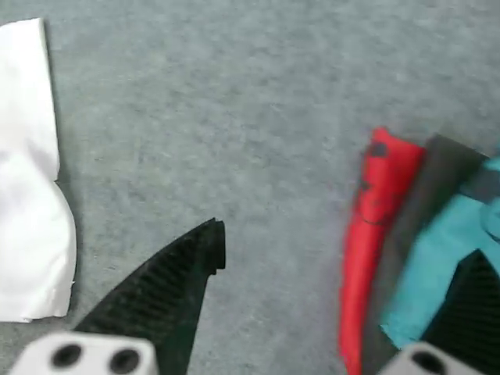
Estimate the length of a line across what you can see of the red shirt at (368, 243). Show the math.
Real size ≈ 13.6 cm
Endpoints: (339, 346), (399, 138)
Apparent size = √((399 − 339)² + (346 − 138)²) = 216 px
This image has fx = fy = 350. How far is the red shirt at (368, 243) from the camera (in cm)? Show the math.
Distance from the camera = focal length × real size ÷ apparent size = 350 × 13.6 ÷ 216 = 22.0 cm
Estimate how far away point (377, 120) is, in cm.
23.1
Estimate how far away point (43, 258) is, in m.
0.242
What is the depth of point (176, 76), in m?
0.233
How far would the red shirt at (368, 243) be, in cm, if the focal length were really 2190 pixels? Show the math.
Distance from the camera = focal length × real size ÷ apparent size = 2190 × 13.6 ÷ 216 = 137.9 cm
